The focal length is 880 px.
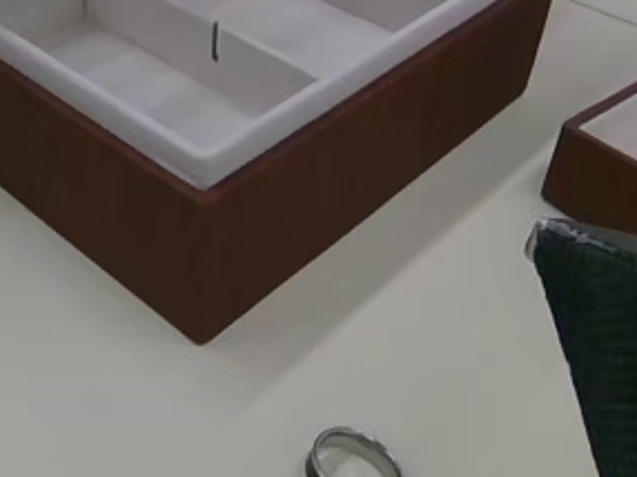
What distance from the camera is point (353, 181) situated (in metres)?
0.25

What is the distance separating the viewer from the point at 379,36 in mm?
343

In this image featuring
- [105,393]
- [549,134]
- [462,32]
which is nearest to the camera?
[105,393]

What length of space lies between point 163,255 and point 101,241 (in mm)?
29

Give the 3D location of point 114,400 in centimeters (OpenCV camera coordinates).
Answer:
(-5.1, 4.1, 21.7)

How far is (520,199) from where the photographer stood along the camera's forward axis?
0.948 ft

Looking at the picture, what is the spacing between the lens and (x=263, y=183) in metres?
0.21

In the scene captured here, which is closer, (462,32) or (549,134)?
(462,32)

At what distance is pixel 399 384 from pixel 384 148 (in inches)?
2.71

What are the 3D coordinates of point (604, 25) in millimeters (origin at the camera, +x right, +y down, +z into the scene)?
(116, -88, 375)

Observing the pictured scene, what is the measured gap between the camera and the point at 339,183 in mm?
248

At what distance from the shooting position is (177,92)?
0.30 metres

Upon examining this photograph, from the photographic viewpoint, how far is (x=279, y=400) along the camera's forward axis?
223mm

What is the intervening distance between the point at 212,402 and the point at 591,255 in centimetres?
14.1

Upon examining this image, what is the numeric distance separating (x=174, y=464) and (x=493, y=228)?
12.6cm

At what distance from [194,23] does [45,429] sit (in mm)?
153

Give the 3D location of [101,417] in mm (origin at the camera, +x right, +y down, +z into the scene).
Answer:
(-54, 44, 212)

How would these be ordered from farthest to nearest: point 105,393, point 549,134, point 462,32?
1. point 549,134
2. point 462,32
3. point 105,393

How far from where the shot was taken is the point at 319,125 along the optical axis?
0.735 ft

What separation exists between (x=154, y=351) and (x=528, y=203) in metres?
0.13

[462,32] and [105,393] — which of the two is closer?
[105,393]

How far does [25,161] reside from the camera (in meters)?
0.25
